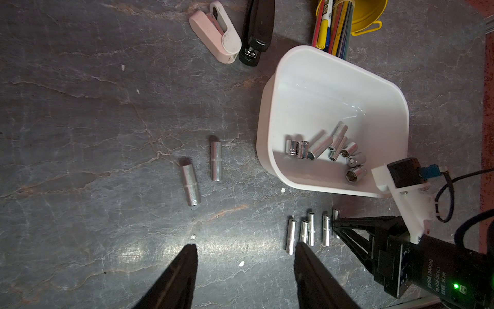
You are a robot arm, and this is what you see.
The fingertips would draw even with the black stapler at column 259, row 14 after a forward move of 203 millimetres.
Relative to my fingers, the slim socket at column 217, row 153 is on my left.
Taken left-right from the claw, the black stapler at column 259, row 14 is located 18 millimetres to the right.
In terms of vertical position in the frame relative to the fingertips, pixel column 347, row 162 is further up.
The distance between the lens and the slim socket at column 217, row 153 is 227 millimetres.
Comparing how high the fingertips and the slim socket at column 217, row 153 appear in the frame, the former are lower.
